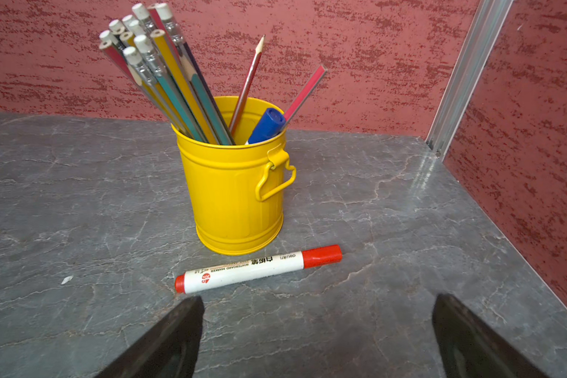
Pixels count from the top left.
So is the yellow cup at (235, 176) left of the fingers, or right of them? Left.
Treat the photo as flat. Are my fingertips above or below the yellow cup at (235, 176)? Below.
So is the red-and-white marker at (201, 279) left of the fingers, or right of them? Left.
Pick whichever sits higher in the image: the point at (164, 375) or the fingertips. The fingertips.
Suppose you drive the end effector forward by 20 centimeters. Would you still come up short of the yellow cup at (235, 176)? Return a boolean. False
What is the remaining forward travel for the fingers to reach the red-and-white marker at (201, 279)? 83 millimeters.
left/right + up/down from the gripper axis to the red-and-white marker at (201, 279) 96 millimeters to the left; 79 millimeters down.
